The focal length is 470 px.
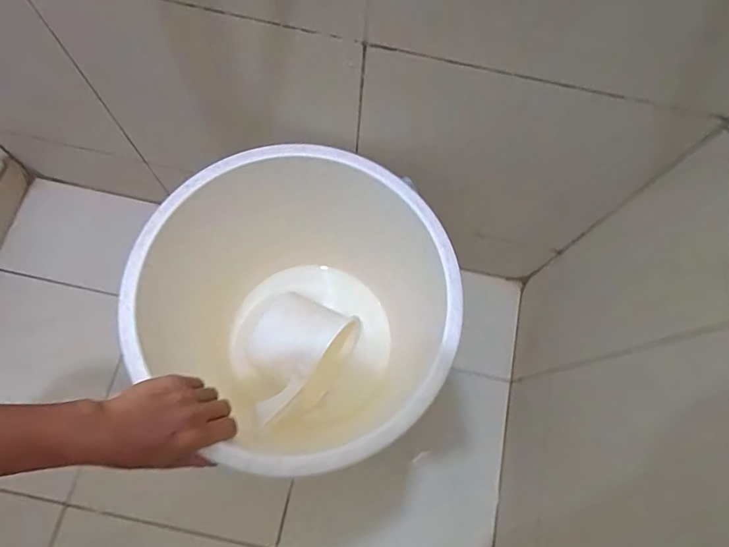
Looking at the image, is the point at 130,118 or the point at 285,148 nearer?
the point at 285,148

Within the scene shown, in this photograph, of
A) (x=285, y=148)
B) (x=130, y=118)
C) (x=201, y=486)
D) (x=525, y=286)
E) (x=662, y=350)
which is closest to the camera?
(x=662, y=350)

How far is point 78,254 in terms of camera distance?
0.815 meters

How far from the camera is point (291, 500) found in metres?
0.683

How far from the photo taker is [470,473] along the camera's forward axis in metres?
0.696

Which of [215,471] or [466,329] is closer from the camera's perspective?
[215,471]

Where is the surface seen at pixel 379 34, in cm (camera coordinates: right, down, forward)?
(1.2, -18.5, 36.5)

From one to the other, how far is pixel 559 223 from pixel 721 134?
22.3 cm

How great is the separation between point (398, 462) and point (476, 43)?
58.5 centimetres

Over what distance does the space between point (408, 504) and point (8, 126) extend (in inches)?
31.09

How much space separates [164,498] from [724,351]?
0.697 m

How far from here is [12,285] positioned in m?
0.761

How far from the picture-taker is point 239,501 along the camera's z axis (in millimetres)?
683

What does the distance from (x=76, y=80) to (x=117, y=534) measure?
0.602 m

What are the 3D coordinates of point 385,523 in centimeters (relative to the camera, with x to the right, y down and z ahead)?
(3.1, 36.1, 67.8)

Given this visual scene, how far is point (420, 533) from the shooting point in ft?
2.207

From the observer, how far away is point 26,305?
75.9 cm

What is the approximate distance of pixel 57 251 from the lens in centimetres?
80.3

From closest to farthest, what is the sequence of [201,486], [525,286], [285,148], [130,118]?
[285,148], [130,118], [201,486], [525,286]

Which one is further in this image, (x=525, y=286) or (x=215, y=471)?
(x=525, y=286)

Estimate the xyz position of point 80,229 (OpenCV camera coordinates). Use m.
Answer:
(-0.498, -0.078, 0.823)

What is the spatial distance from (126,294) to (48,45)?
10.71 inches

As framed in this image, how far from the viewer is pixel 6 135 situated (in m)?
0.696
